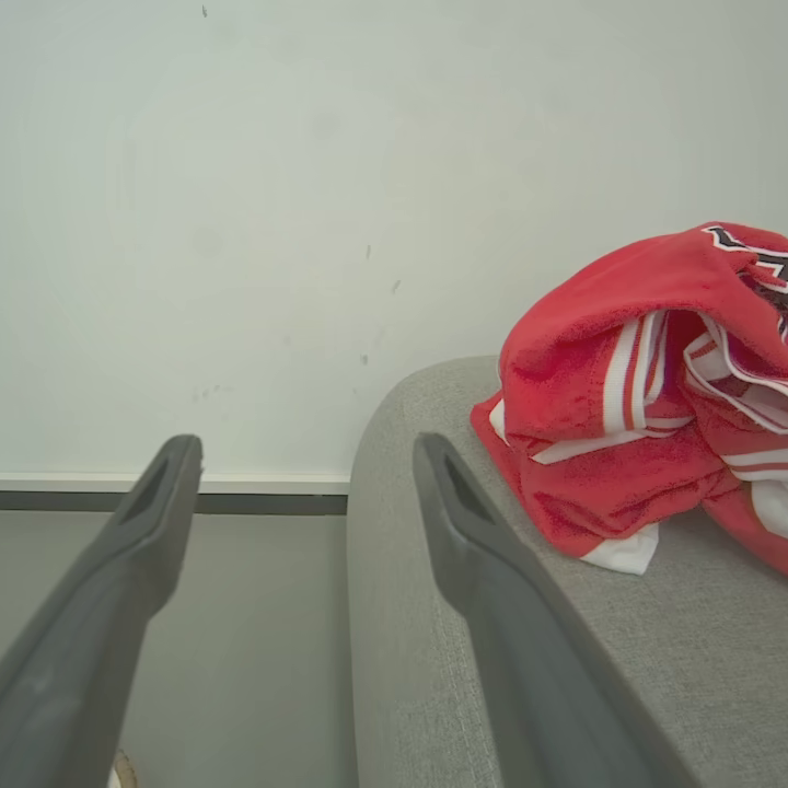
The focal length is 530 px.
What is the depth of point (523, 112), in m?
0.472
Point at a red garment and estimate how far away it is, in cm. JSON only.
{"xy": [726, 381], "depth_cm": 22.8}
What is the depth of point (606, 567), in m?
0.261
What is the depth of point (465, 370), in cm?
44.1
